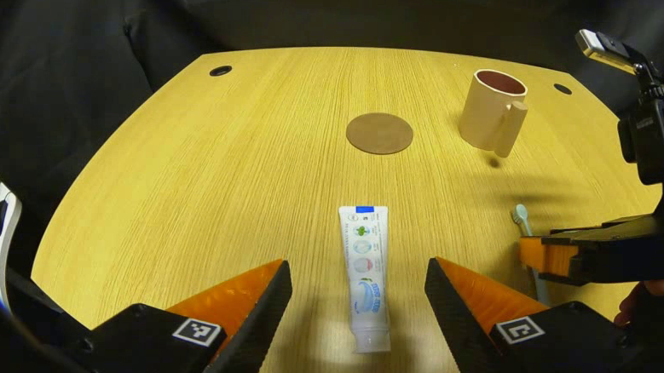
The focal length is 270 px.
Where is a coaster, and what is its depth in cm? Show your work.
Position in the image: (377, 133)
Opposite edges: (346, 133), (412, 133)
Span in the image = 412 - 346 = 66 px
Physical span ~ 8.9 cm
Depth = focal length * physical span / span in the image = 270 * 8.9 / 66 = 36.4 cm
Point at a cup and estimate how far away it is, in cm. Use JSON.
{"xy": [494, 110], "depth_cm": 29.7}
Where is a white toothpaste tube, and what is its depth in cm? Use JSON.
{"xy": [361, 301], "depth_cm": 17.8}
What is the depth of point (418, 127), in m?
0.372
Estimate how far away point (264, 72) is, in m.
0.490
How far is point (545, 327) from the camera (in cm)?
6.0
